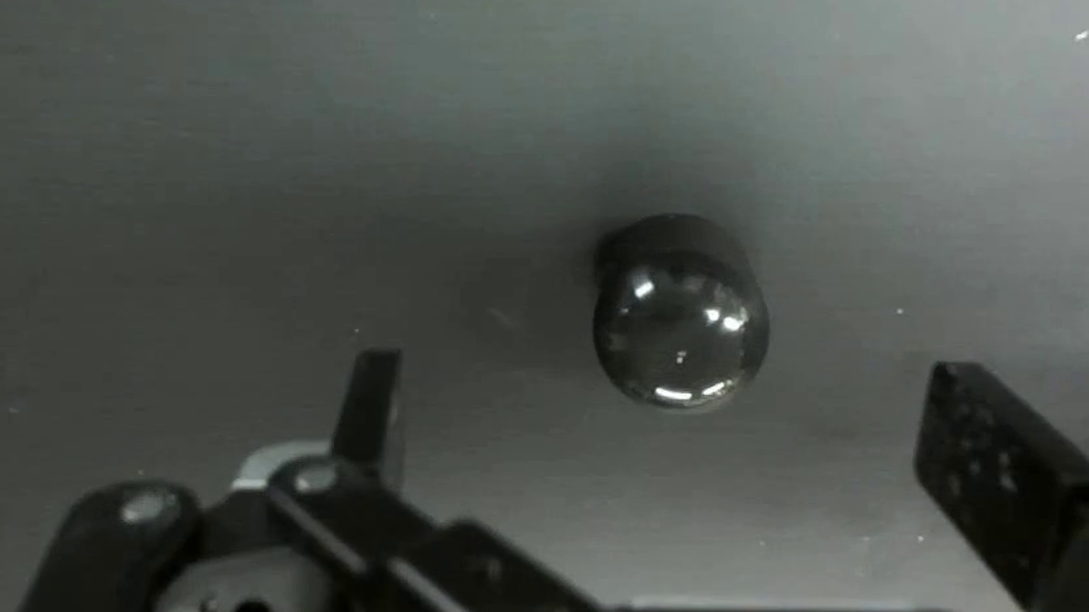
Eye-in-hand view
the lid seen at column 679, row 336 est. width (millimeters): 48
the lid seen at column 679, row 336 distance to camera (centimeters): 27.0
